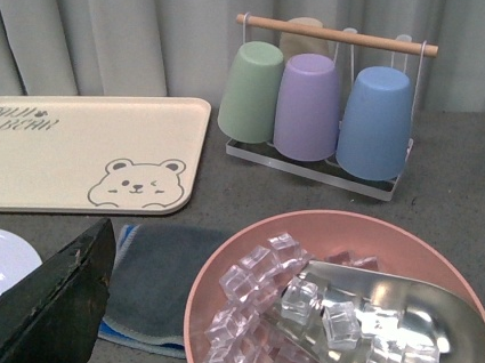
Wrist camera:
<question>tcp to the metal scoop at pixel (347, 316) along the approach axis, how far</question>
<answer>124 millimeters</answer>
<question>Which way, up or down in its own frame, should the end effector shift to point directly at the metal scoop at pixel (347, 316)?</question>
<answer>down</answer>
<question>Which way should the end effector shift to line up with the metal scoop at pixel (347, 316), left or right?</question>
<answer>right</answer>
